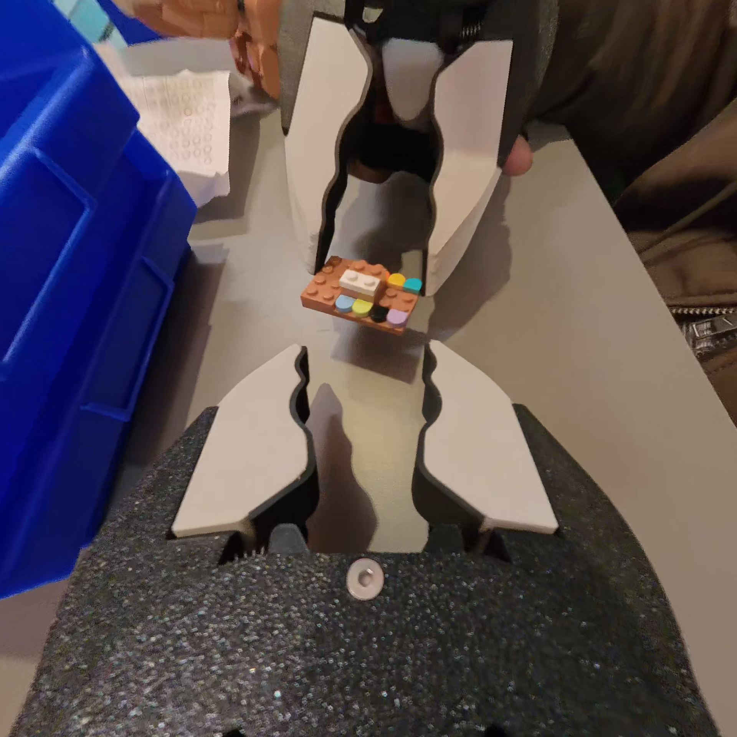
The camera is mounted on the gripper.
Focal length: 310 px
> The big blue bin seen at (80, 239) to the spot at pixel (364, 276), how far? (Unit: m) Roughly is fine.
0.11 m
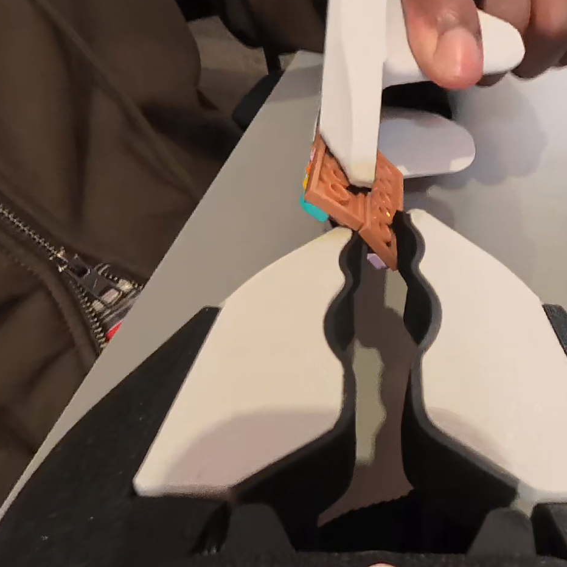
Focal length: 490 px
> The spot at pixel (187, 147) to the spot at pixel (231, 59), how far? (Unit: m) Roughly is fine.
0.17 m
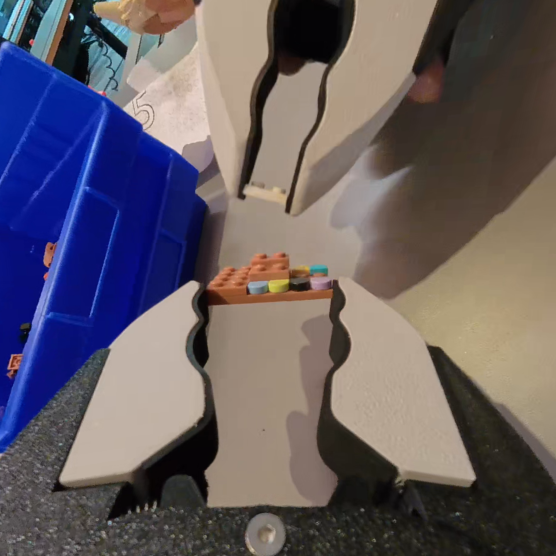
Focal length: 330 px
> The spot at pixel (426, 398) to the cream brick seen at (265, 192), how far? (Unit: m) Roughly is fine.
0.08 m
